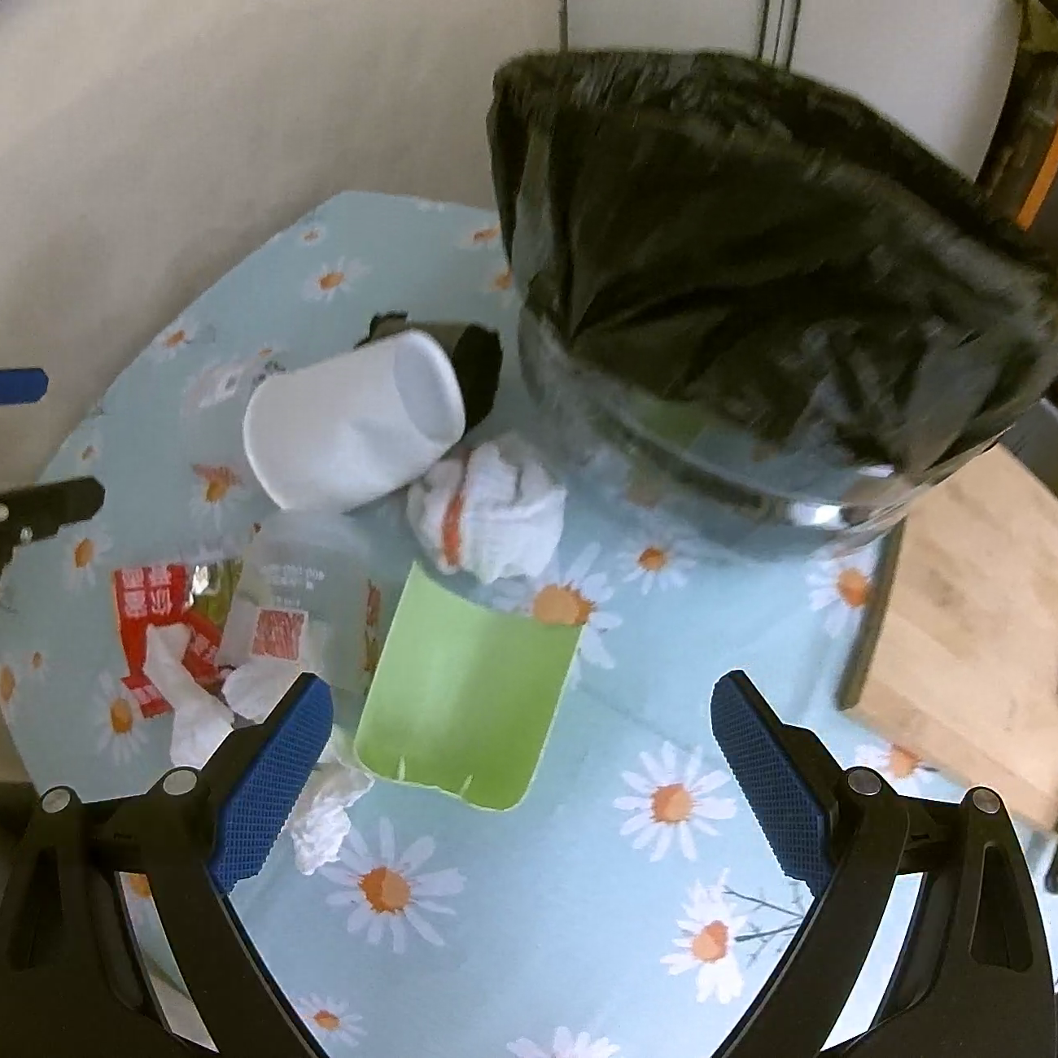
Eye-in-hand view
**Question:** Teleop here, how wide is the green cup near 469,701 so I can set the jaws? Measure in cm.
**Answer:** ~7.1cm

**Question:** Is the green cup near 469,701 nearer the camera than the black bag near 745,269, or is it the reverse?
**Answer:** the black bag

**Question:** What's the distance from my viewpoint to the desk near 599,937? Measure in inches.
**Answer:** ~6.5in

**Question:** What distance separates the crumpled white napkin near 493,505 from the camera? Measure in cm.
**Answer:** ~20.1cm

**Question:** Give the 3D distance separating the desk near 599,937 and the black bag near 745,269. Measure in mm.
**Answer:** ~240mm

